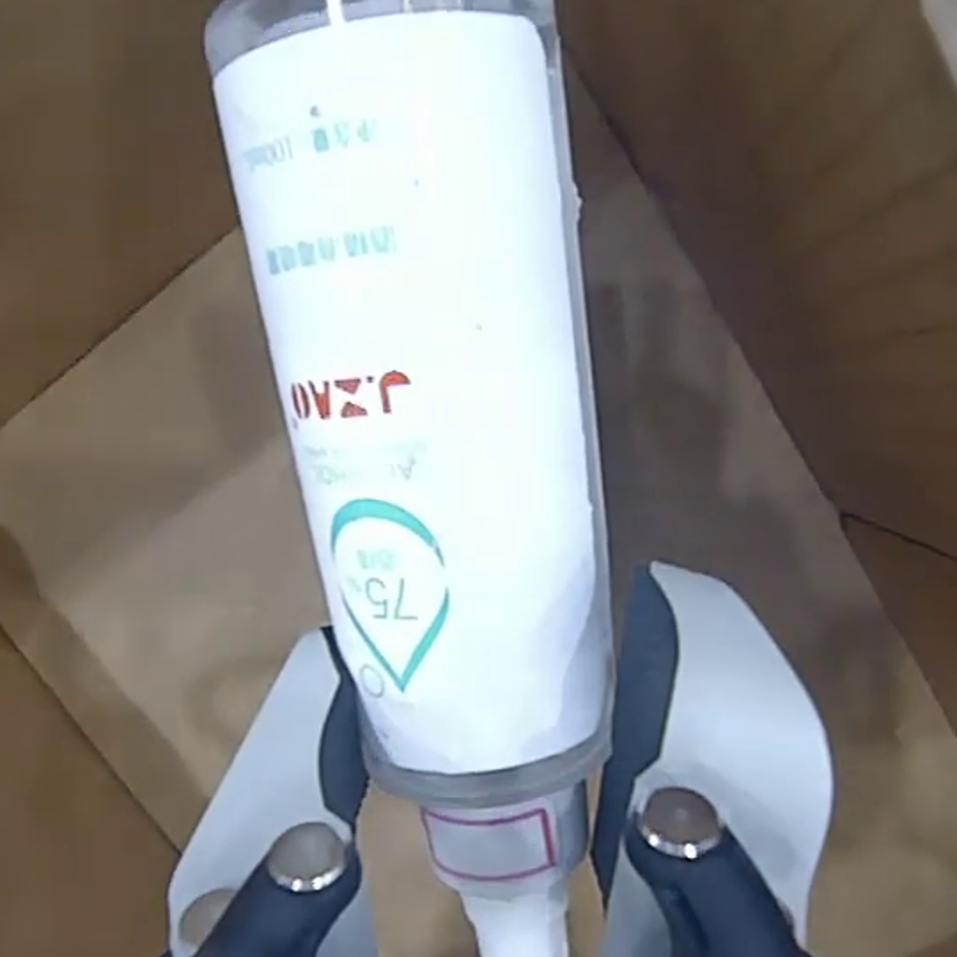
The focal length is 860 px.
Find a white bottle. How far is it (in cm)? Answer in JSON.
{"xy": [392, 108], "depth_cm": 8.0}
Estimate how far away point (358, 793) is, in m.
0.107
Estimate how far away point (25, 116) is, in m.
0.123
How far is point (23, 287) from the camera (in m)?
0.171
